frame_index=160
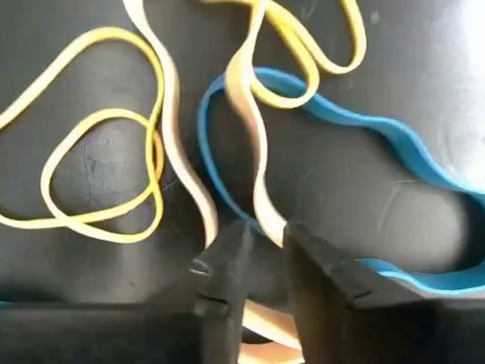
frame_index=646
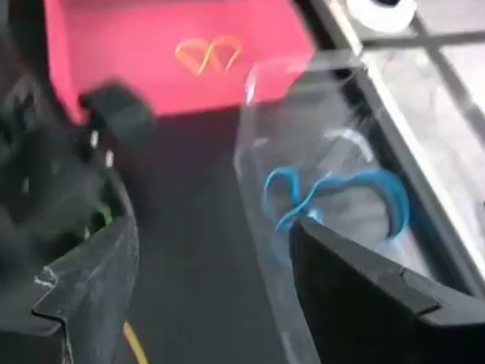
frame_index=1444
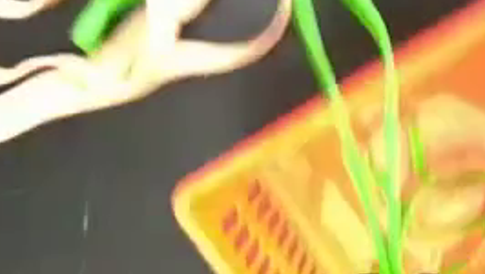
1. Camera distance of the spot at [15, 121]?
approximately 26.2 cm
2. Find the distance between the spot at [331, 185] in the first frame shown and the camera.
approximately 14.1 cm
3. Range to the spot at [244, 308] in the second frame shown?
approximately 34.9 cm
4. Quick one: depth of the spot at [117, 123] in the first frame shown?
approximately 12.4 cm
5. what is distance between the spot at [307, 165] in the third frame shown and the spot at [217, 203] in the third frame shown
approximately 5.1 cm
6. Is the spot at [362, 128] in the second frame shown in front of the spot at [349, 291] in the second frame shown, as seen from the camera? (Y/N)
N
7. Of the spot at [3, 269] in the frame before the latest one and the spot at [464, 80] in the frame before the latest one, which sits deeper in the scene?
the spot at [464, 80] in the frame before the latest one
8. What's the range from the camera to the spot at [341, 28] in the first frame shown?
approximately 13.8 cm
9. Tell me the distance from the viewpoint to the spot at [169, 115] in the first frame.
approximately 12.1 cm
